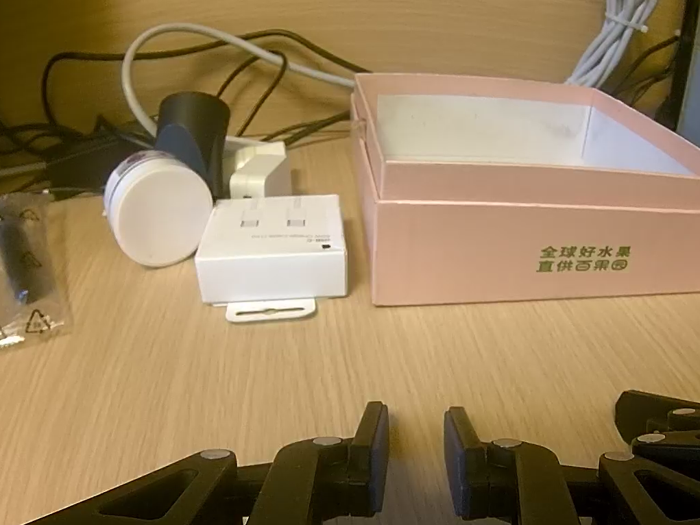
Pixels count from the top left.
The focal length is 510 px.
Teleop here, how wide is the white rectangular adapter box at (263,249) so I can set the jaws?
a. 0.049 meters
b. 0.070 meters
b. 0.070 meters
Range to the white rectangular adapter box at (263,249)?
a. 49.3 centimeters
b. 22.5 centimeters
b. 22.5 centimeters
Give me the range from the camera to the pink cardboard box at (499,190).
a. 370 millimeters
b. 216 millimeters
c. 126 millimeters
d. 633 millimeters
b. 216 millimeters
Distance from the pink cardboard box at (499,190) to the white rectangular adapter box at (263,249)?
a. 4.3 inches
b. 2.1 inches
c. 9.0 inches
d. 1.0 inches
a. 4.3 inches
